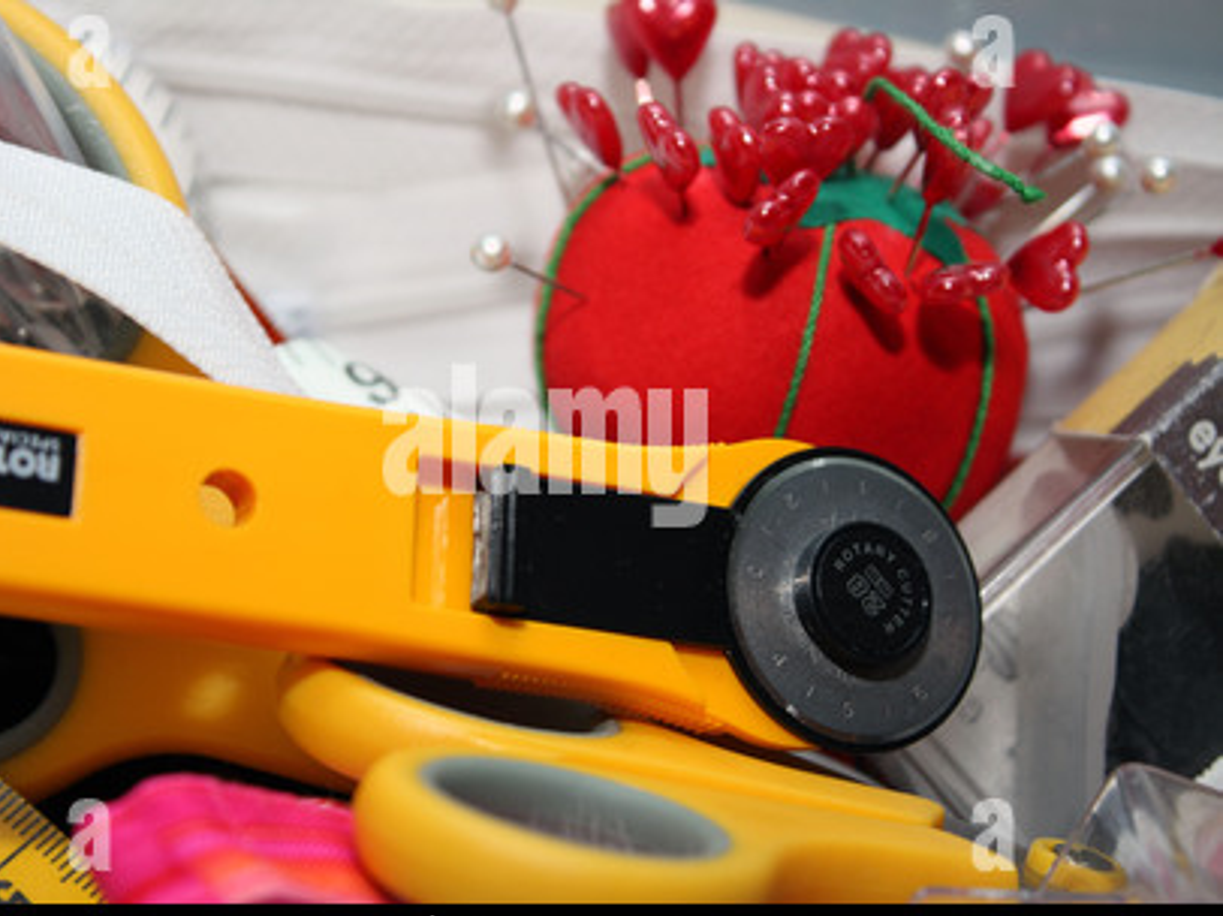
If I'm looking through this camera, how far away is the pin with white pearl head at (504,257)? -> About 36.1 cm
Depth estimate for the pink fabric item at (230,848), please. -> About 25.9 cm
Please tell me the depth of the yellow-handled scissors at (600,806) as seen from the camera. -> About 26.6 cm
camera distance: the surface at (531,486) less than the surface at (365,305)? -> Yep
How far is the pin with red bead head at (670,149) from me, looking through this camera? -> About 32.7 cm
